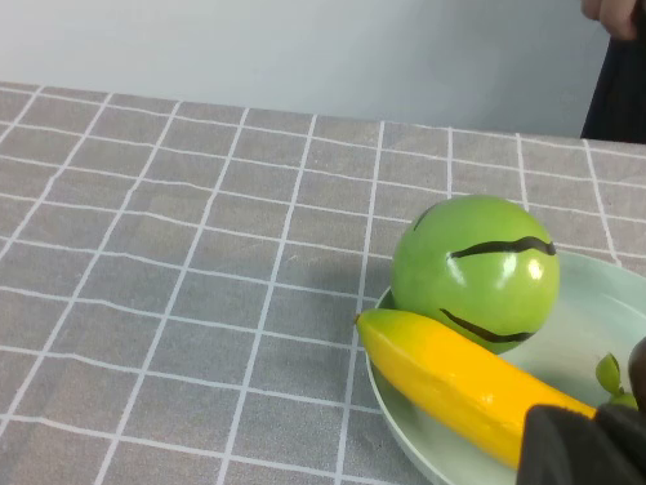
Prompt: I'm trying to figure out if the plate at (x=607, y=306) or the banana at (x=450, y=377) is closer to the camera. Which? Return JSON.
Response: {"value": "banana"}

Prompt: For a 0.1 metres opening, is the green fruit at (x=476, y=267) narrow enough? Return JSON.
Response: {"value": true}

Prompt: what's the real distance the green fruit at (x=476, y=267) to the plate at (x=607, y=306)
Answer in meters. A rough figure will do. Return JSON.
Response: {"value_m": 0.12}

